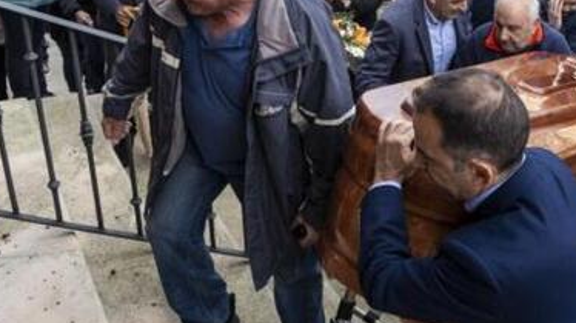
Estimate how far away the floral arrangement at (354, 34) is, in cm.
622.7
